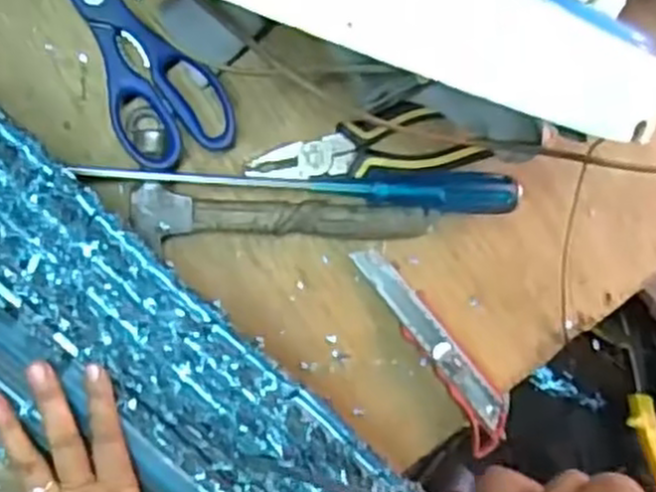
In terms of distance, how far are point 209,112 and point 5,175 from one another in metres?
0.138

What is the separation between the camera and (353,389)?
0.553 m

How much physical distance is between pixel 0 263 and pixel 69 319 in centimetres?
5.2

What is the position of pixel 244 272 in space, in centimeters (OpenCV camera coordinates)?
(-5.7, 1.8, 52.9)

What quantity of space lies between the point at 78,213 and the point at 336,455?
0.227 m

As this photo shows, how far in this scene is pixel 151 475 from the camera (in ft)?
1.655

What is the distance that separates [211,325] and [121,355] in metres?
0.060

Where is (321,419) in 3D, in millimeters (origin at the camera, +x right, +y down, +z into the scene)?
(-4, 111, 502)

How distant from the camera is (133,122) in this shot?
492 millimetres

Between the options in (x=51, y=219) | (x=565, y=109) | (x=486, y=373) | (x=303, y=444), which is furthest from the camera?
(x=486, y=373)

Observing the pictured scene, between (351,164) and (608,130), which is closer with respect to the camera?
(608,130)

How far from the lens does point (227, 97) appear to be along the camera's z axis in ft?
1.613

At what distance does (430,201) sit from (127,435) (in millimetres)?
247

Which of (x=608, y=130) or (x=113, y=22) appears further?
(x=113, y=22)

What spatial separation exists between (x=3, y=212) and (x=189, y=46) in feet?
0.493

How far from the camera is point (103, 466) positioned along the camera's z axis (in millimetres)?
470

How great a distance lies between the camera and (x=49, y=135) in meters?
0.486

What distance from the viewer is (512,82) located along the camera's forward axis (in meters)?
0.335

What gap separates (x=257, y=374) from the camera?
1.593ft

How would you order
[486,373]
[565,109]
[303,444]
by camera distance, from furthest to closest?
[486,373]
[303,444]
[565,109]

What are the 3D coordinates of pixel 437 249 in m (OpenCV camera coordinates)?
(0.076, 0.003, 0.553)

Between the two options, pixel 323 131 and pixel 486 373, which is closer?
pixel 323 131

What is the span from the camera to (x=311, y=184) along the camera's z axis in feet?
1.653
